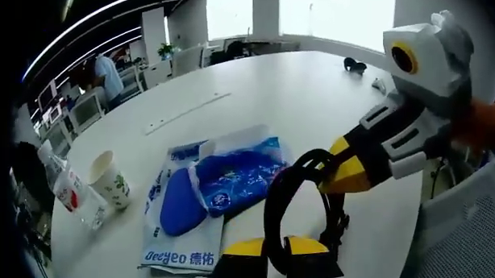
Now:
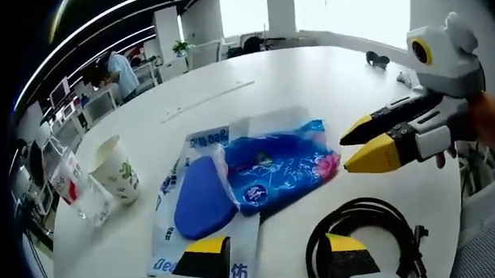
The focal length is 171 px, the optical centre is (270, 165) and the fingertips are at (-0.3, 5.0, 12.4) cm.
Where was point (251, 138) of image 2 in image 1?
[217, 156]
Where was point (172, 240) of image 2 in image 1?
[159, 237]
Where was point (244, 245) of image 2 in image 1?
[211, 238]
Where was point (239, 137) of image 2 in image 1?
[207, 156]
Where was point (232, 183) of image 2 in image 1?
[202, 192]
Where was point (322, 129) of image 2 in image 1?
[278, 145]
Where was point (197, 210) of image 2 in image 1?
[177, 213]
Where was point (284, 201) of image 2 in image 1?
[244, 204]
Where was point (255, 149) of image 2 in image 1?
[220, 164]
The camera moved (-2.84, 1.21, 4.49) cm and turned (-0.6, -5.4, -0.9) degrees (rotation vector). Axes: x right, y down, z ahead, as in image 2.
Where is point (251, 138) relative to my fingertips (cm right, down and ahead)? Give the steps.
In image 1: (217, 156)
Lens distortion: too large to triangulate
Depth ≈ 17.1 cm
Right of the camera = (x − centre x) × depth ÷ focal length = (251 − 270) × 17.1 ÷ 171 = -1.9 cm
Down from the camera = (y − centre y) × depth ÷ focal length = (138 − 165) × 17.1 ÷ 171 = -2.7 cm
From the fingertips = (right, down, depth) − fingertips = (-1.9, -2.7, 17.1) − (-0.3, 5.0, 12.4) = (-1.6, -7.7, 4.7) cm
Between the fingers? no
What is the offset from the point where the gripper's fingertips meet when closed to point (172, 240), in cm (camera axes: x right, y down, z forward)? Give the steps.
In image 1: (159, 237)
Lens distortion: too large to triangulate
Depth ≈ 13.7 cm
Right of the camera ≈ -9.7 cm
Down from the camera ≈ 7.4 cm
From the fingertips = (right, down, depth) − fingertips = (-9.7, 7.4, 13.7) − (-0.3, 5.0, 12.4) = (-9.4, 2.4, 1.3) cm
Between the fingers? no
